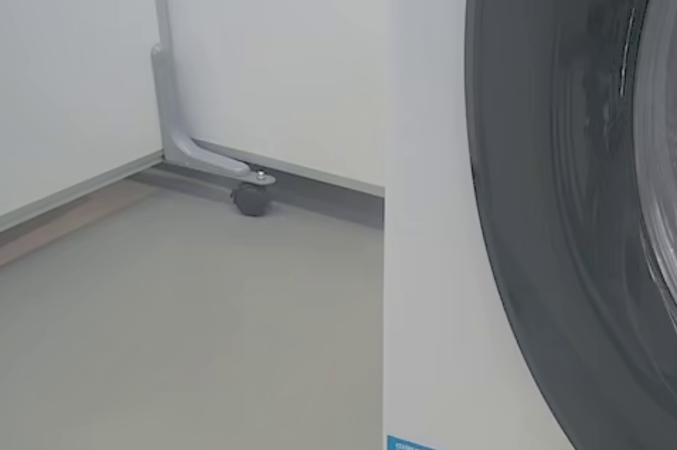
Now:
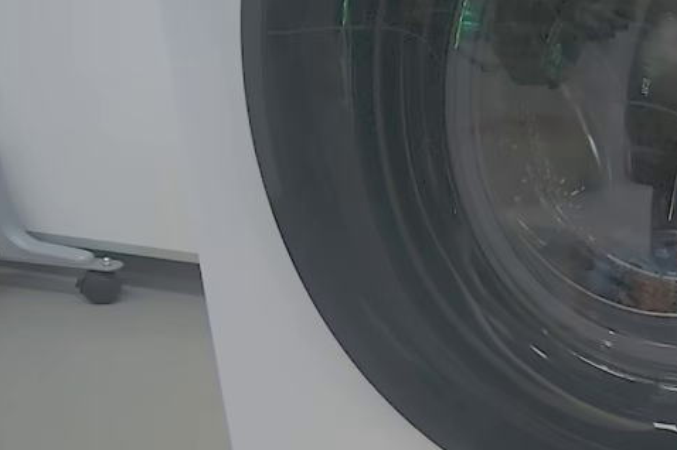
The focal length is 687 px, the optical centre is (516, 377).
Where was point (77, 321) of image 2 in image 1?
[230, 231]
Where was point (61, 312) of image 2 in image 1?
[215, 220]
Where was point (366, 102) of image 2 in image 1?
[570, 31]
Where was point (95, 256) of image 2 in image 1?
[251, 170]
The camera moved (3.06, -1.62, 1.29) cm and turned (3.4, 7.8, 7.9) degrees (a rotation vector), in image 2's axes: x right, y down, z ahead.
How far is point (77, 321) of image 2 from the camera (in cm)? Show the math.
Match in image 1: (230, 231)
Lens distortion: too large to triangulate
Depth ~ 101.1 cm
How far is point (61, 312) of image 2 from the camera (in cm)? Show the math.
Match in image 1: (215, 220)
Lens distortion: too large to triangulate
Depth ~ 103.4 cm
